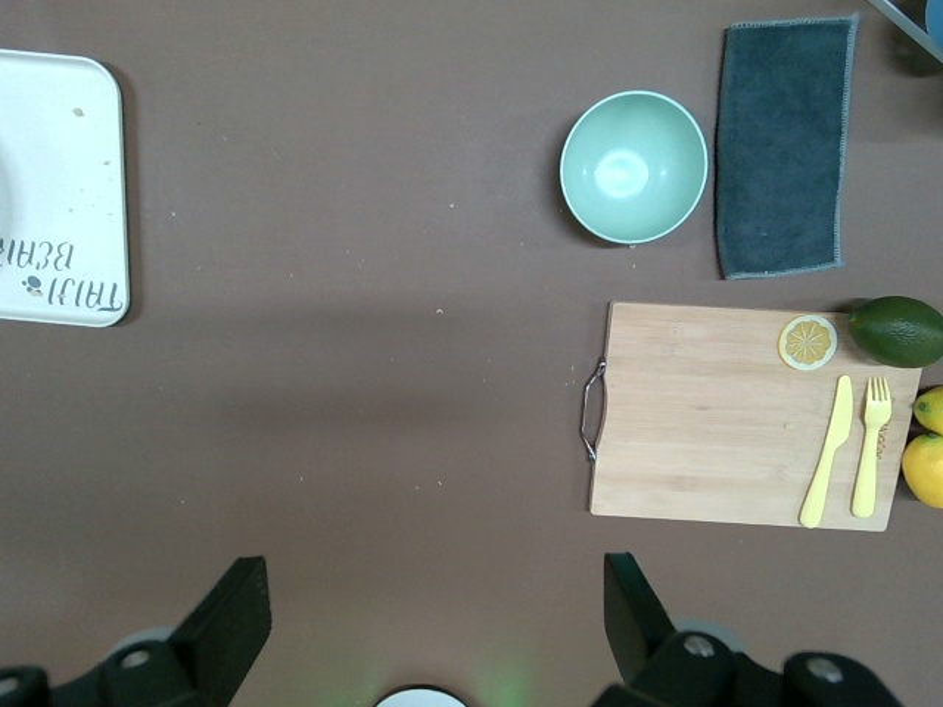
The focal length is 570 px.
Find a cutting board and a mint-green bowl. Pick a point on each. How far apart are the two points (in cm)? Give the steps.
Cutting board: at (712, 433), depth ≈ 61.0 cm
Mint-green bowl: at (634, 162), depth ≈ 55.4 cm
Difference across the image ≈ 29.0 cm
Depth difference = 61.0 - 55.4 = 5.6 cm
Distance = √(difference across the image² + depth difference²) = √(29.0² + 5.6²) = 29.5 cm
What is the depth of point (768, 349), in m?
0.59
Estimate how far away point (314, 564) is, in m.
0.66
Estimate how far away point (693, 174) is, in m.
0.53
